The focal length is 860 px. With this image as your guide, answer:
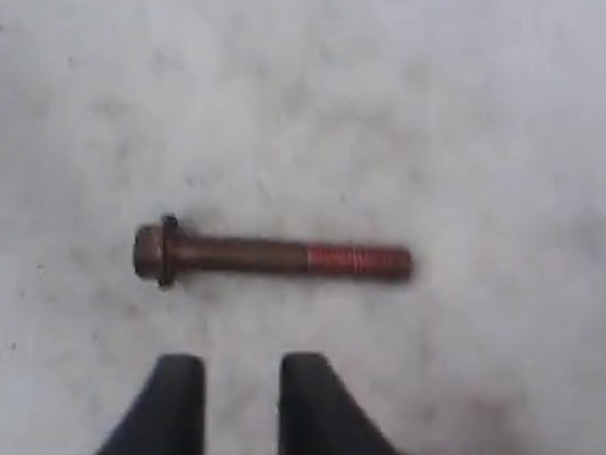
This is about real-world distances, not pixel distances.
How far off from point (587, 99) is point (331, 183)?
0.07 meters

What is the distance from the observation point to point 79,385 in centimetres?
24.8

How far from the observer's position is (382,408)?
0.23 meters

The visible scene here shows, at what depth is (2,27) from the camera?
0.24 metres

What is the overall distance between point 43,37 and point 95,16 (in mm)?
17

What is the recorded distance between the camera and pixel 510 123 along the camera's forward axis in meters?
0.22

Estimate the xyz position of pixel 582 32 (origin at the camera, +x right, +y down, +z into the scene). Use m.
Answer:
(0.070, -0.049, 0.219)

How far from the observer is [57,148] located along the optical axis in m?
0.24

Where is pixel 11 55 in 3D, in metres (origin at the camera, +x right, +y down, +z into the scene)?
(-0.085, -0.050, 0.245)

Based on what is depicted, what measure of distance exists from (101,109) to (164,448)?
0.17 m

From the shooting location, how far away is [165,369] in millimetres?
108

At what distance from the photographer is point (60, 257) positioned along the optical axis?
247 mm

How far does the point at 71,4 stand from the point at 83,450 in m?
0.13

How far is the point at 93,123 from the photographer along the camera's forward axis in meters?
0.24

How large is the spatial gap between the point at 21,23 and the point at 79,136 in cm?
3.8

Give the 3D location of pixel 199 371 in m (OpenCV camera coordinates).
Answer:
(-0.013, 0.018, 0.107)

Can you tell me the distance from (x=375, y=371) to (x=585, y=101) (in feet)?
0.29

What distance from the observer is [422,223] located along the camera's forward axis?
230 mm
